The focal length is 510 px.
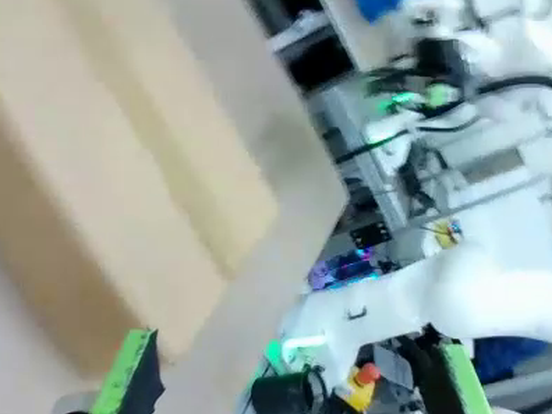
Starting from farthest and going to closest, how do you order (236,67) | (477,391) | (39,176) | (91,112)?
(236,67)
(91,112)
(39,176)
(477,391)

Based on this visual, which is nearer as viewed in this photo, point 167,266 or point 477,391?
point 477,391

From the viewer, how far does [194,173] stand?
44.5 cm

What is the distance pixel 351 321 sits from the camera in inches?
32.55

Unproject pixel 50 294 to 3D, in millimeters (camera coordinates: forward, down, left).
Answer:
(360, 67, 173)

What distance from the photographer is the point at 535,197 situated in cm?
177.5

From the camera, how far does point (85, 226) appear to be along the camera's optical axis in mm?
321

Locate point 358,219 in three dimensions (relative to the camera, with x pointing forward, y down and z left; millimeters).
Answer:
(1991, 49, -330)

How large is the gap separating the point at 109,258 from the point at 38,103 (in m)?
0.119

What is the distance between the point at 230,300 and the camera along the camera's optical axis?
595 mm

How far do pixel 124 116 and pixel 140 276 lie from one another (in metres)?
0.133

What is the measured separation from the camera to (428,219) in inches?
73.24

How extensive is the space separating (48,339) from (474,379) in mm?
351

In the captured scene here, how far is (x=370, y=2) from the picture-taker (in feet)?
6.027

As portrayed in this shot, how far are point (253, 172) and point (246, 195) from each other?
39mm

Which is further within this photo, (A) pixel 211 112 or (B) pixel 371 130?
(B) pixel 371 130

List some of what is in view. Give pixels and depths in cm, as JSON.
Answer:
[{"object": "box", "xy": [78, 119], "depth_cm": 34.7}]

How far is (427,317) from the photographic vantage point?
766 mm
